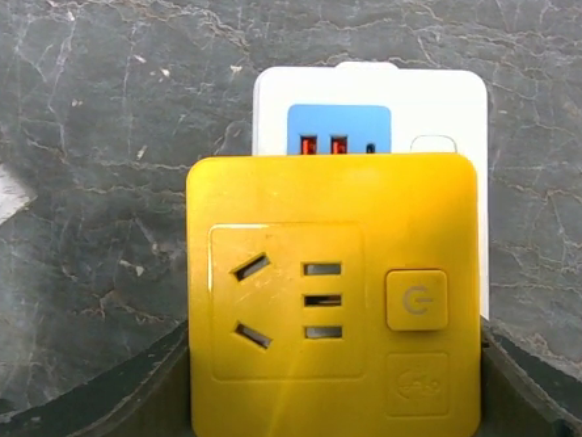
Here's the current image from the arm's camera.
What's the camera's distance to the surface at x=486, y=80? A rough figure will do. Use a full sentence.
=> Seen from the camera, the surface at x=486, y=80 lies at a depth of 23 cm.
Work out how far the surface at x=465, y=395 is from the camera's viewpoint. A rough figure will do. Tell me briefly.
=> The surface at x=465, y=395 sits 11 cm from the camera.
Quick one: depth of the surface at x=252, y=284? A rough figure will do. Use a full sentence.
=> From the lens, the surface at x=252, y=284 is about 12 cm away.
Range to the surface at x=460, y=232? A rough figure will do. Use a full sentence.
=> The range from the camera to the surface at x=460, y=232 is 11 cm.
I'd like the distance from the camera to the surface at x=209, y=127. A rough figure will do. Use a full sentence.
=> Relative to the camera, the surface at x=209, y=127 sits at a depth of 22 cm.
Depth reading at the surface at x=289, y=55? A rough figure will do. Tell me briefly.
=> The camera depth at the surface at x=289, y=55 is 23 cm.
